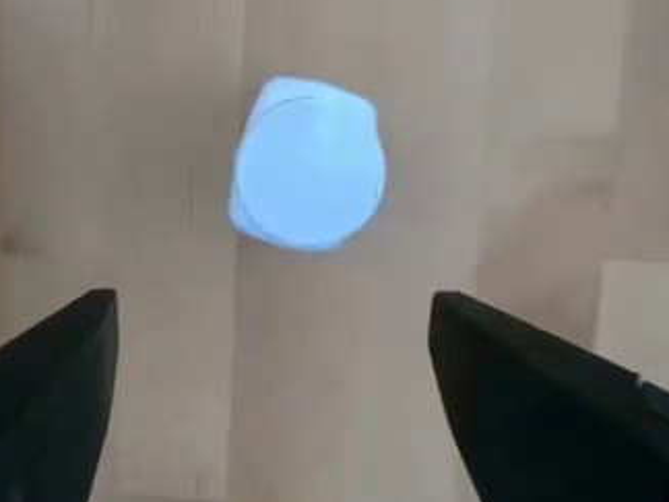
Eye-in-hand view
Query: How far off is the spot at pixel 471,447 from whoever took this picture? Give it in cm. No need to be exact. Spell it out.
Result: Ten centimetres.
Query: what is distance of the spot at pixel 91,65 to the camera
Give it in cm. No need to be exact. Spell it out.
Result: Twenty-four centimetres.
Query: What is the distance between the camera and the spot at pixel 213,420? Give it in cm. No need to be exact. Spell it out.
Result: Twenty-seven centimetres.
Query: checking depth order, the spot at pixel 471,494 or the spot at pixel 273,63 nearer the camera?
Result: The spot at pixel 273,63.
Query: Please tell me the depth of the spot at pixel 498,44 as seen from the camera. Give it in cm. No need to be exact. Spell it out.
Result: Twenty-six centimetres.
Query: what is distance of the spot at pixel 83,304 to the camera
Give it in cm. No need to be exact. Spell it out.
Result: Nine centimetres.
